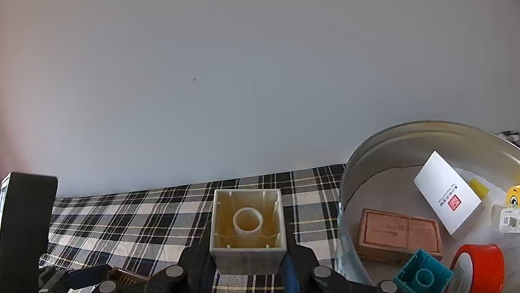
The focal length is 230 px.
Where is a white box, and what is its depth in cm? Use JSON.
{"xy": [260, 241], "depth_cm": 10.7}
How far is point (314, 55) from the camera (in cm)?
20.7
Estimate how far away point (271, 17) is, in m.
0.189
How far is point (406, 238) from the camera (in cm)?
13.2
